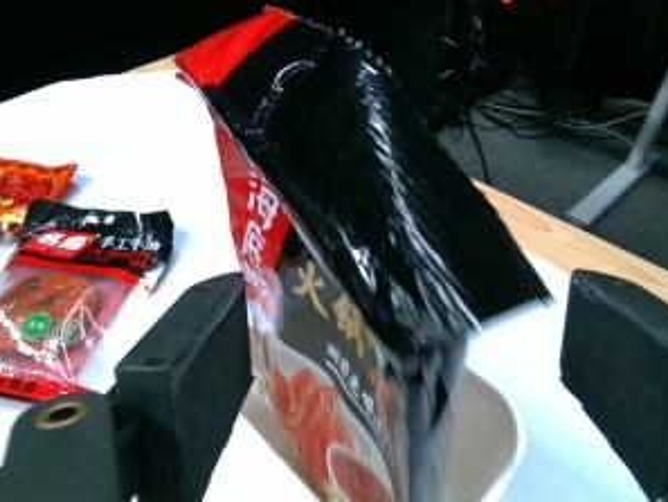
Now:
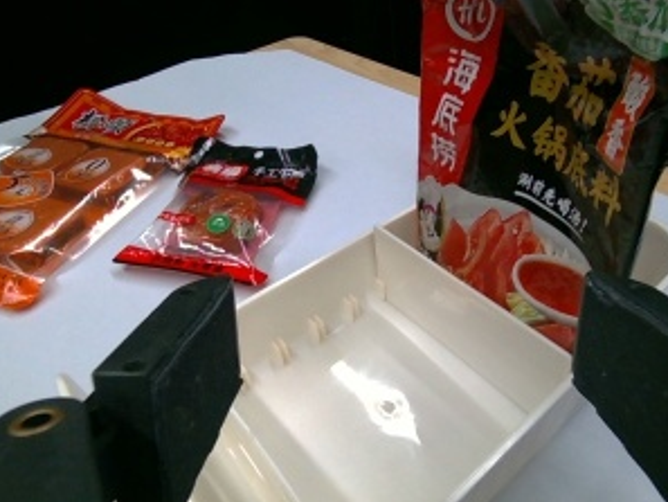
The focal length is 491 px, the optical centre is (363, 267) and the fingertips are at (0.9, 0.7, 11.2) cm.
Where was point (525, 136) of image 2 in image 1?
[326, 304]
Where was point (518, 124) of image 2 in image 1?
[317, 289]
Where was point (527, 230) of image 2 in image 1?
[337, 414]
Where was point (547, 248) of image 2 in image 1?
[355, 445]
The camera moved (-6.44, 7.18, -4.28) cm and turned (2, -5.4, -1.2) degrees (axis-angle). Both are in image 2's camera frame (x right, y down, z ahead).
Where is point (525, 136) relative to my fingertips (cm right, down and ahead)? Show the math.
Match in image 1: (326, 304)
Lens distortion: small
Without the rotation = (326, 304) rotated by (-2, 5.4, 1.2) degrees = (371, 321)
Shift in y = 321 - 136 = 185 px
Pixels from centre = 321 - 267 = 54 px
Depth = (focal length × move down - pixels from centre × move ahead) / shift = (491 × 7.18 - 54 × (-4.28)) / 185 = (3525.38 - (-231.12)) / 185 = 3756.5 / 185 = 20.3 cm
Right of the camera = (x - centre x) × depth / focal length = (525 - 363) × 20.3 / 491 = 6.7 cm
Down from the camera = (y - centre y) × depth / focal length = (136 - 267) × 20.3 / 491 = -5.4 cm
From the fingertips = (right, down, depth) - fingertips = (6.7, -5.4, 20.3) - (0.9, 0.7, 11.2) = (5.8, -6.1, 9.1) cm
Would closing now pinch that exact spot? no
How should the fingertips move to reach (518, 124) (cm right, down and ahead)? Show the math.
Match in image 1: (317, 289)
Lens distortion: small
Without the rotation = (317, 289) rotated by (-2, 5.4, 1.2) degrees = (363, 306)
Shift in y = 306 - 124 = 182 px
Pixels from centre = 306 - 267 = 39 px
Depth = (focal length × move down - pixels from centre × move ahead) / shift = (491 × 7.18 - 39 × (-4.28)) / 182 = (3525.38 - (-166.92)) / 182 = 3692.3 / 182 = 20.3 cm
Right of the camera = (x - centre x) × depth / focal length = (518 - 363) × 20.3 / 491 = 6.4 cm
Down from the camera = (y - centre y) × depth / focal length = (124 - 267) × 20.3 / 491 = -5.9 cm
From the fingertips = (right, down, depth) - fingertips = (6.4, -5.9, 20.3) - (0.9, 0.7, 11.2) = (5.5, -6.6, 9.1) cm
Would closing now pinch that exact spot? no
